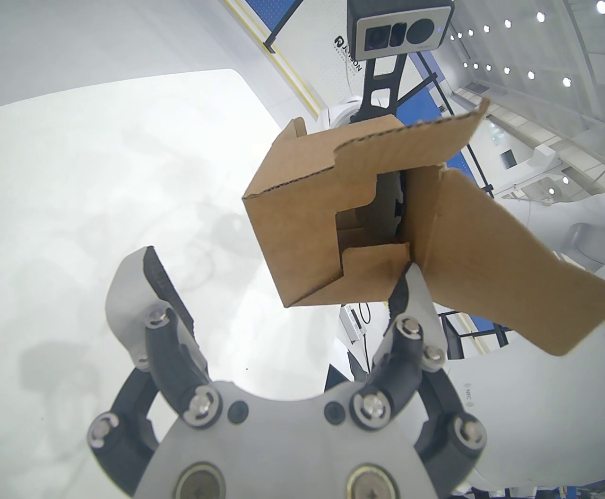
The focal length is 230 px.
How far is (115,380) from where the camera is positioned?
8.17 inches

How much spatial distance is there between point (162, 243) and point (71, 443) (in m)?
0.216

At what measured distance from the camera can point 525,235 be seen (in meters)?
0.066

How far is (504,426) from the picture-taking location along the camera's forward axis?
0.299 meters

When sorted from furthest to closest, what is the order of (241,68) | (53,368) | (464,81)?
(464,81)
(241,68)
(53,368)

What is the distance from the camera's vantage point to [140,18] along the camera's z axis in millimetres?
1261

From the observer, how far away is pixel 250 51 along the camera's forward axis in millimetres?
2140

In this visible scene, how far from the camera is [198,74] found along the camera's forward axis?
462 mm

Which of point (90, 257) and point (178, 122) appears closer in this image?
point (90, 257)

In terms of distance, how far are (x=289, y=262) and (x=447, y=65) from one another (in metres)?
6.974

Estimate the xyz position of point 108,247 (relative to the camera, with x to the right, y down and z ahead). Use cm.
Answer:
(-20.3, -0.6, 24.5)

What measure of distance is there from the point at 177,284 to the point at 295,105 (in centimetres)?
267.0

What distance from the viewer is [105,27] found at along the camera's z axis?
1.056 metres

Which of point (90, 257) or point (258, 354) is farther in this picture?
point (258, 354)

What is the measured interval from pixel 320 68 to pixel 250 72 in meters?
0.991

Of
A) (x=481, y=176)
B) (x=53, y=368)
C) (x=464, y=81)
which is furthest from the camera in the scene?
(x=464, y=81)

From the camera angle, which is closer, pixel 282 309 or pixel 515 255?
pixel 515 255

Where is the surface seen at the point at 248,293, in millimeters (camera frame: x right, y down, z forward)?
(-65, 65, 366)

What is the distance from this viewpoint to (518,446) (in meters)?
0.278

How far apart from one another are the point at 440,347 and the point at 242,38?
9.993 ft

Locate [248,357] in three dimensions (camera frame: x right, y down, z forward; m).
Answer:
(-0.058, 0.150, 0.324)

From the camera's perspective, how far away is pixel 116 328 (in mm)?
74

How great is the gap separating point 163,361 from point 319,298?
0.092m
